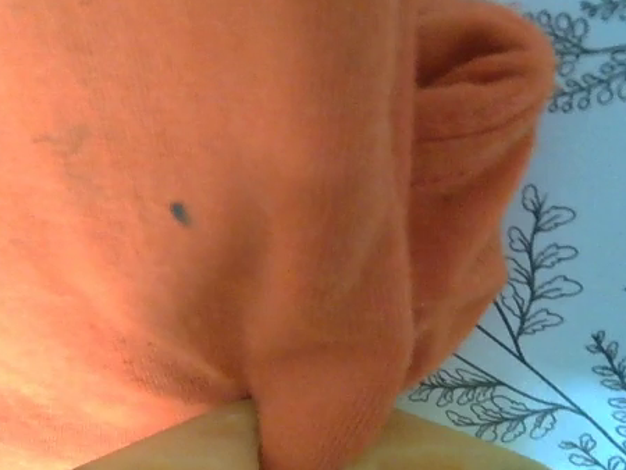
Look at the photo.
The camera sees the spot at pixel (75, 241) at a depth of 80 mm.
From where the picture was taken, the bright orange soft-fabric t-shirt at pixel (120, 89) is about 71 mm away.
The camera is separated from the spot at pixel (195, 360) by 84 mm.
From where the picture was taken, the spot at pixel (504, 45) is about 62 mm away.
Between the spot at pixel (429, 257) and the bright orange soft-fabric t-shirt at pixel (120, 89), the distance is 46 mm.
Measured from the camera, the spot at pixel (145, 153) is 74 mm away.
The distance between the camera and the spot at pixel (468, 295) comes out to 75 mm.
